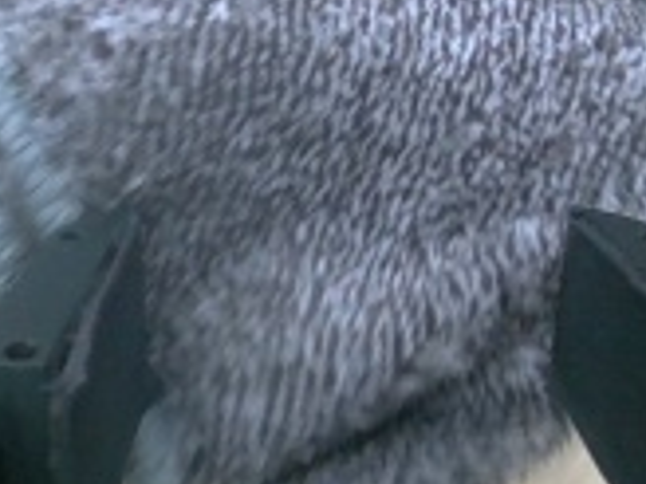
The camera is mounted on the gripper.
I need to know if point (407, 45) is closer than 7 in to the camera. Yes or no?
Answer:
Yes.
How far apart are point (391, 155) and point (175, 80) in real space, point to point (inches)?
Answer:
1 in.
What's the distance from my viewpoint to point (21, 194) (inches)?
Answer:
3 in.
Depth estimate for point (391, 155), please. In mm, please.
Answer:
102 mm.
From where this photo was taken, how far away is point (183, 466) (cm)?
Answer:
9 cm.
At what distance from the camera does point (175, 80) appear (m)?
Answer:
0.09 m.
